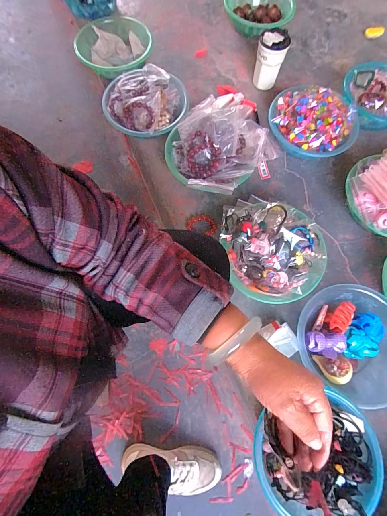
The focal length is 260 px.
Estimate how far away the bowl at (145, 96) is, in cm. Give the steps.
Edges: (101, 101), (188, 101)
Physical size ≈ 24.9 cm
Size in the image = 188 - 101 = 87 px
Distance from the camera = focal length · physical size / size in the image = 260 · 24.9 / 87 = 74.4 cm
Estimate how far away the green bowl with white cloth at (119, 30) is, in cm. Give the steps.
Edges: (73, 48), (152, 48)
Physical size ≈ 25.7 cm
Size in the image = 152 - 73 = 79 px
Distance from the camera = focal length · physical size / size in the image = 260 · 25.7 / 79 = 84.6 cm
